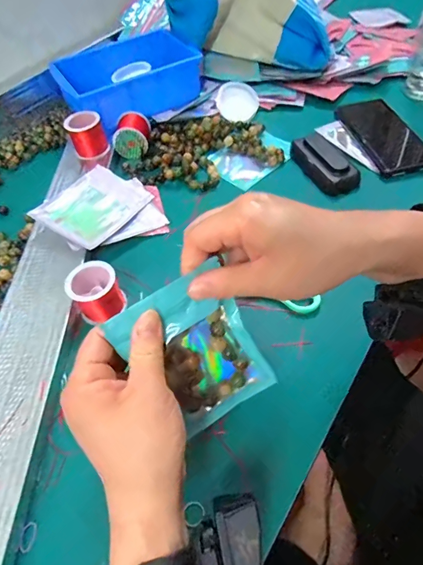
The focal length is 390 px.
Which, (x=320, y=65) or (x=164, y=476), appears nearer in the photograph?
(x=164, y=476)

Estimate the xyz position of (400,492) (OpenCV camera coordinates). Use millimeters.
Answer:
(233, 258, 475)

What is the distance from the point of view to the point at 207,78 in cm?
61.3

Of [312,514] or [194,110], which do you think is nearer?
[312,514]

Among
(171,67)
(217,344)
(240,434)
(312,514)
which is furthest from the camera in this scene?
(171,67)

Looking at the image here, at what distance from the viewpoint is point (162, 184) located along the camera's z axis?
0.516 metres

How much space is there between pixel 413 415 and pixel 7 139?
71.0 cm

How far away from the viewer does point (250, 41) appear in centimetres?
61.2

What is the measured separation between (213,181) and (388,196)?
220 mm

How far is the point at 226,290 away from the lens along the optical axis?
248mm

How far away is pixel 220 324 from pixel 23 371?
0.632 feet

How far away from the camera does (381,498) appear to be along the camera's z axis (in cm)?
47.7

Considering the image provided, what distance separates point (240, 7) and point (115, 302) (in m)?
0.493

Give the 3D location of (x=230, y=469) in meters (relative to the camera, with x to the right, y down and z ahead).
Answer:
(0.015, 0.146, 0.302)

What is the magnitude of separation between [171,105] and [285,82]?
7.43 inches

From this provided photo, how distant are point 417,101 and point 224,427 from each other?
1.879ft

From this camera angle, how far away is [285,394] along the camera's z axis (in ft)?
1.121

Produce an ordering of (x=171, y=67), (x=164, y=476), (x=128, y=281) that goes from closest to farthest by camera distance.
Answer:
(x=164, y=476)
(x=128, y=281)
(x=171, y=67)

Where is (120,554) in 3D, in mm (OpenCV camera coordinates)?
(-49, 146, 208)

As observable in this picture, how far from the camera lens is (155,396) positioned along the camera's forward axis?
23.1cm

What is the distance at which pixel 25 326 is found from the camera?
0.370 m

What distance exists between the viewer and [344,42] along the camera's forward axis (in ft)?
2.368

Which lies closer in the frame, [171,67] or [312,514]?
[312,514]
